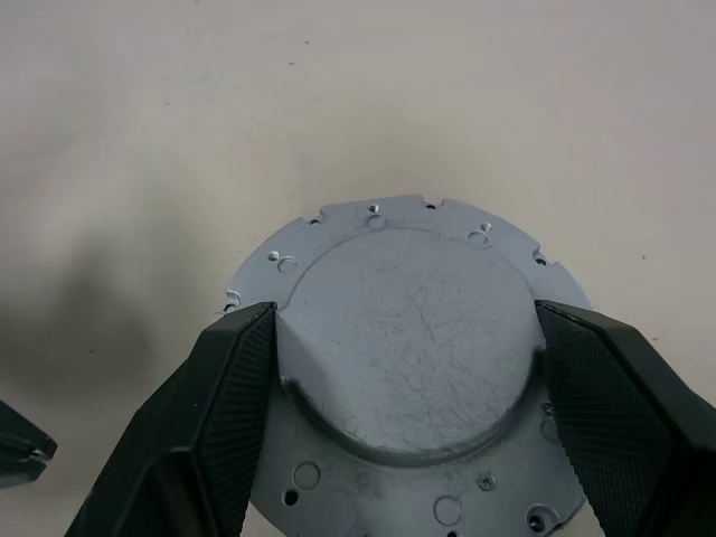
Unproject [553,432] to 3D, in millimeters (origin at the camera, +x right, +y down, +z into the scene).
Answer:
(40, 32, 86)

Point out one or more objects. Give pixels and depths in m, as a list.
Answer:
- lid [410,346]: 0.091 m

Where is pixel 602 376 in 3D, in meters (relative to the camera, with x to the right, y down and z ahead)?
(0.041, 0.018, 0.071)

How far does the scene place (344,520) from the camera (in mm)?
78

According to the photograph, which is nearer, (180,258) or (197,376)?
(197,376)

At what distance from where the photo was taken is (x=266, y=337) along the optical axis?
9.0 cm

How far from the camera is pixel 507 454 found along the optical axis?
0.08m

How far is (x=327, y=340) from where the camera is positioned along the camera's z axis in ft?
0.30

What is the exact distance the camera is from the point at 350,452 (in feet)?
0.27

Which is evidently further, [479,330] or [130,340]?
[130,340]

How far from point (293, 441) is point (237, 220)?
0.10 metres

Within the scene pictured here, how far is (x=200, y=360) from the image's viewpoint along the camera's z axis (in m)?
0.07

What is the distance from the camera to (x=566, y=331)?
0.08 m

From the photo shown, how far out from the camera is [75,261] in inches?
6.16

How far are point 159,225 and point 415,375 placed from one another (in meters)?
0.12

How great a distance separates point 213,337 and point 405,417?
39mm

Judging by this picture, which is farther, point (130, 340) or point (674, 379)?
point (130, 340)

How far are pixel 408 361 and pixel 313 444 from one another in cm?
2.5
